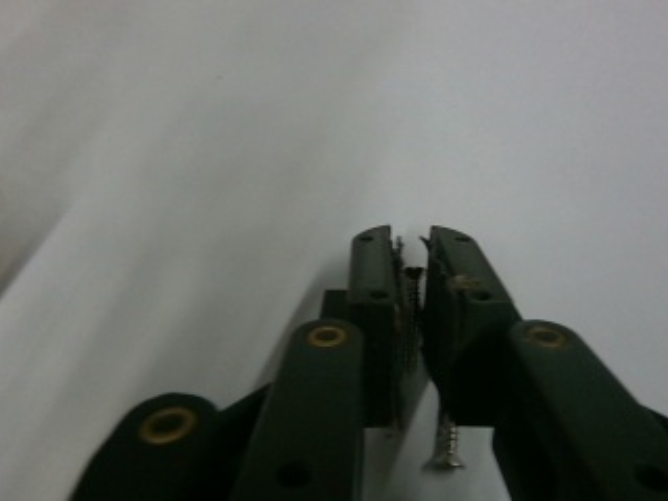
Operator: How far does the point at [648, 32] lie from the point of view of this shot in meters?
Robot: 0.146 metres
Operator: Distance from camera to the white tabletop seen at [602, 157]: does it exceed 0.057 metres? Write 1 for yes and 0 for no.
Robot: 1
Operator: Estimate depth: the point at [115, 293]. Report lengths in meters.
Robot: 0.111 metres
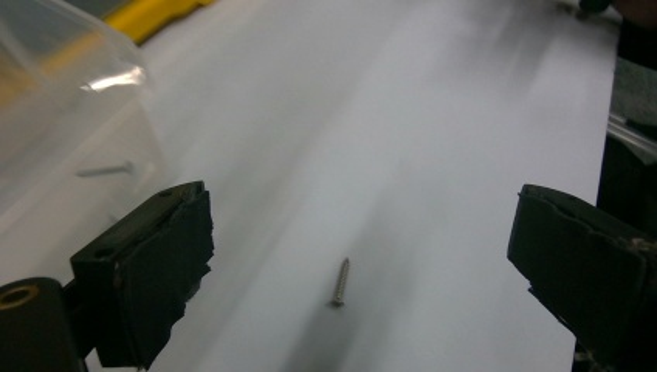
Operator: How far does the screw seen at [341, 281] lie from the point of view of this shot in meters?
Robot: 0.171 metres
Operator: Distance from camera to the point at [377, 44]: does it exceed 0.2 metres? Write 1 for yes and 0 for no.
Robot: 1
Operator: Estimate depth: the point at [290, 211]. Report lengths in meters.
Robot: 0.186 metres
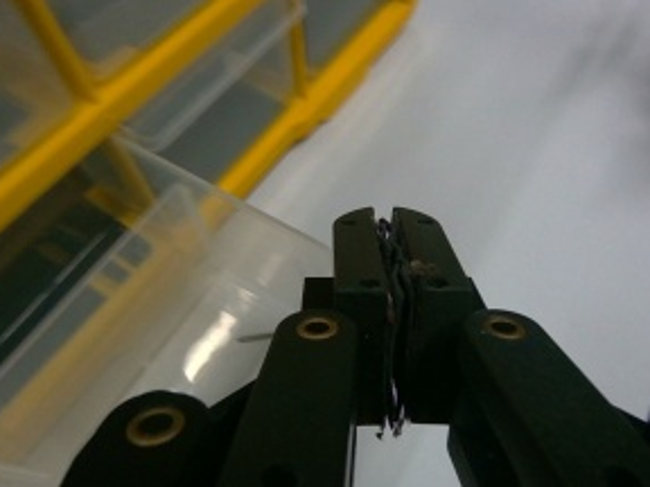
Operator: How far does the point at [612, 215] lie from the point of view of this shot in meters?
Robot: 0.287 metres
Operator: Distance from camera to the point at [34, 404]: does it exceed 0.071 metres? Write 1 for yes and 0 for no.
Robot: 1
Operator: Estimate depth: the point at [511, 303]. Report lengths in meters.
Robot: 0.262 metres
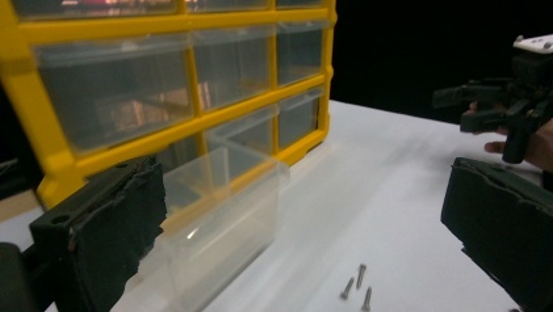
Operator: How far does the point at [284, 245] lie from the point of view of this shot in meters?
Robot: 0.295 metres
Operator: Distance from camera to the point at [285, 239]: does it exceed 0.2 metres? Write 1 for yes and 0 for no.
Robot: 1
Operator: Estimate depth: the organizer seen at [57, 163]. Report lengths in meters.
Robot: 0.197 metres
